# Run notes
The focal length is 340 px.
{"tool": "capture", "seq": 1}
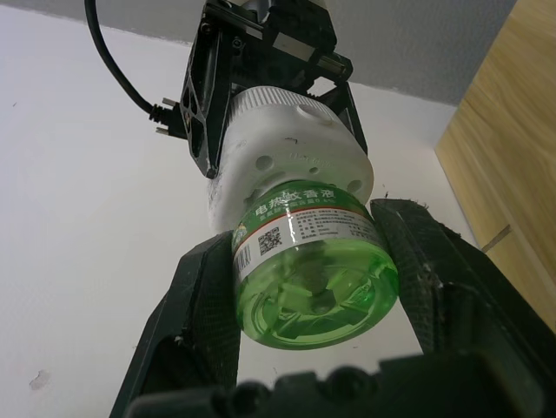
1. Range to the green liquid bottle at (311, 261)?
7.7 cm
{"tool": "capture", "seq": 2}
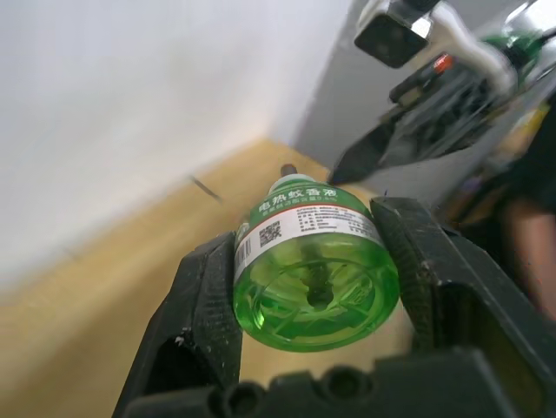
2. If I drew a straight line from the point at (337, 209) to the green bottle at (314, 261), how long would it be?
1.5 cm
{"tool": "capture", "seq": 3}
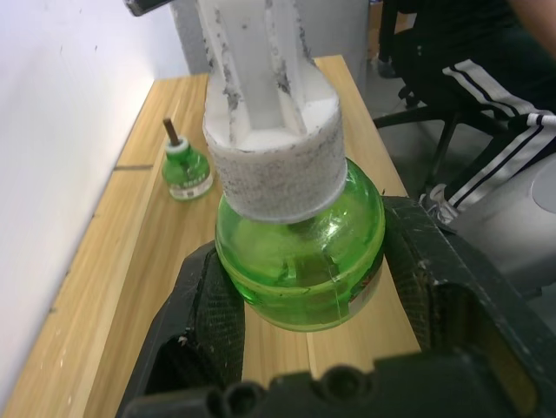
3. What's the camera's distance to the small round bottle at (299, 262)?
7.5 cm
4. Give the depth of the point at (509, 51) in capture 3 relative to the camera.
81.2 cm
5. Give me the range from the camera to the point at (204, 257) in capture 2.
8.4 cm
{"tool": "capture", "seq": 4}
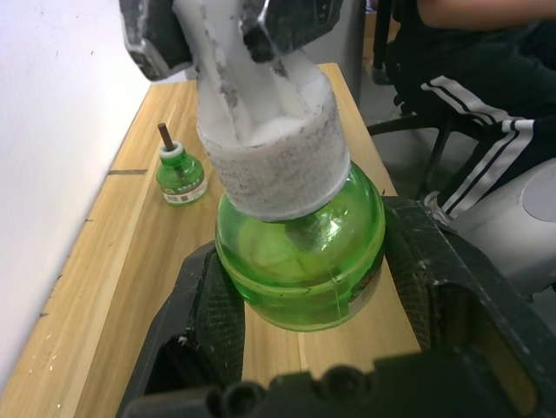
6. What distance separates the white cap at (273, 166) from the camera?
5.9 cm
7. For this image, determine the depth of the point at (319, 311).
8.0 cm
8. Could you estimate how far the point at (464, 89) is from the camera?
84.0 cm
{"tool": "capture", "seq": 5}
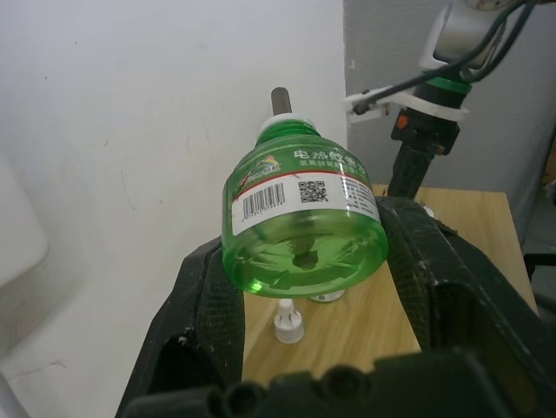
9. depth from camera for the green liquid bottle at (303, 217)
7.6 cm
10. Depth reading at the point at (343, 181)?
8.4 cm
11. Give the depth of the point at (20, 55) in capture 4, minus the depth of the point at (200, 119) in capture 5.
-11.4 cm
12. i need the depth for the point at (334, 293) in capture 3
7.8 cm
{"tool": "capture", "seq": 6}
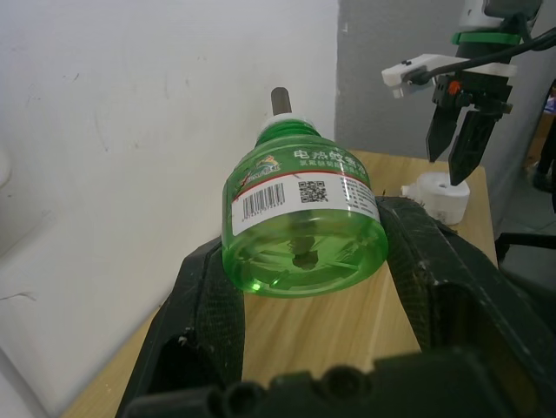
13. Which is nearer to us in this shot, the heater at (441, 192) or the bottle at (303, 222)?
the bottle
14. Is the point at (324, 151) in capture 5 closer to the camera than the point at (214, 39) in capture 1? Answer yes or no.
yes
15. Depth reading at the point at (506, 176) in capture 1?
37.1 cm
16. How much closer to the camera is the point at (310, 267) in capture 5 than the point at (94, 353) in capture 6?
21.6 cm
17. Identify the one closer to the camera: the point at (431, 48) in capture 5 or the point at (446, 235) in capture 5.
the point at (446, 235) in capture 5
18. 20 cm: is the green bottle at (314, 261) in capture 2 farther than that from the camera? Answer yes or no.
no
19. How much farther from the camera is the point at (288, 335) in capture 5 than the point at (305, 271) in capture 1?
24.6 cm
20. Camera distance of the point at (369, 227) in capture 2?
8.7 cm
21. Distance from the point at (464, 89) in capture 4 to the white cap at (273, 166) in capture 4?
95.0 cm
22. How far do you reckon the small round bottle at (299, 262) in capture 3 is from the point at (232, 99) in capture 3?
3.7 cm
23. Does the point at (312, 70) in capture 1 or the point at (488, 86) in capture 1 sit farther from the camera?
the point at (488, 86) in capture 1
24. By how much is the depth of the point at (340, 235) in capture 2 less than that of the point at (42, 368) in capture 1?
22.0 cm
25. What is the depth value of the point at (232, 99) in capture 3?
6.0 cm
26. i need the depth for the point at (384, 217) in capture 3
8.4 cm
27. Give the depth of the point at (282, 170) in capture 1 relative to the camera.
10.9 cm
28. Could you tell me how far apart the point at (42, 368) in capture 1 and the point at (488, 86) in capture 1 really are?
56.2 cm
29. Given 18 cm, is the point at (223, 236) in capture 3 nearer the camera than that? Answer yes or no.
yes
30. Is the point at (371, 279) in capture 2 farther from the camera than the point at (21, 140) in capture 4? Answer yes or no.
no
